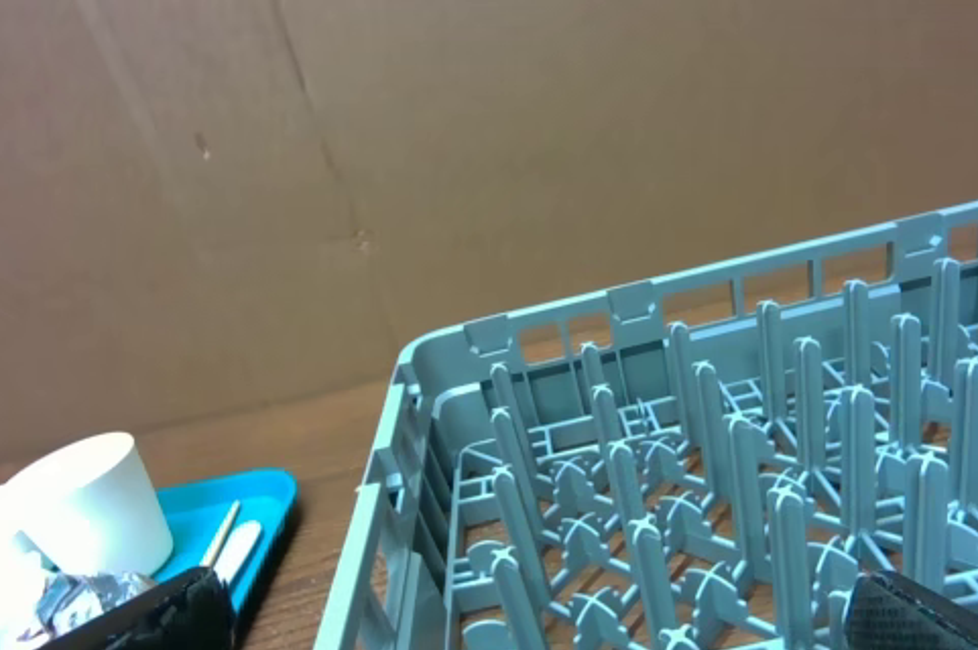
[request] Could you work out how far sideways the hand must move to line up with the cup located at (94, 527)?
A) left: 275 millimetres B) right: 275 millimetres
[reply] A)
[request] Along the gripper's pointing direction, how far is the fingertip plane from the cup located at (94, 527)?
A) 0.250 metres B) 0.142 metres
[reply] A)
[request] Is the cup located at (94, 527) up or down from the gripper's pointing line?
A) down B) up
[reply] A)
